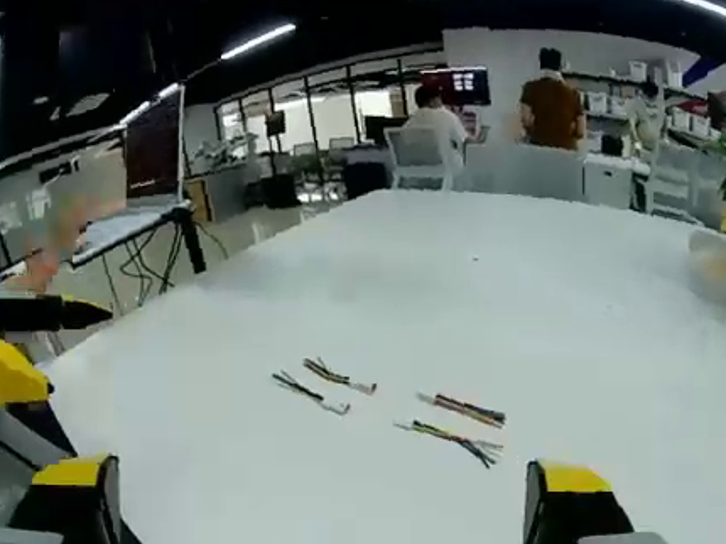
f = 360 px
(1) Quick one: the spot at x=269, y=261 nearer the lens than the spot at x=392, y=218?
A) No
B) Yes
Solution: B
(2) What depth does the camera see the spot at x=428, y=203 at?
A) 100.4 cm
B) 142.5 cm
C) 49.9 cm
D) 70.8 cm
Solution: A
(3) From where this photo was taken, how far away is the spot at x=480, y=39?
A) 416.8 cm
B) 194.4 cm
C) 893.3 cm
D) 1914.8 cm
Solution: A
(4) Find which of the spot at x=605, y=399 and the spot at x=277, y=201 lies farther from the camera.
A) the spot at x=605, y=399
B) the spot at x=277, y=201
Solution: B
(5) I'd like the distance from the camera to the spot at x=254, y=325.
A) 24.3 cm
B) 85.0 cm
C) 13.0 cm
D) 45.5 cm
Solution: D
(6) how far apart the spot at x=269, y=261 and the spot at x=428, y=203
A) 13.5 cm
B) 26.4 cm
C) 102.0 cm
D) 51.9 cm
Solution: D
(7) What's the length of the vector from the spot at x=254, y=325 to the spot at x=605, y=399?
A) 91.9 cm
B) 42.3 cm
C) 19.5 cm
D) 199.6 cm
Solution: B
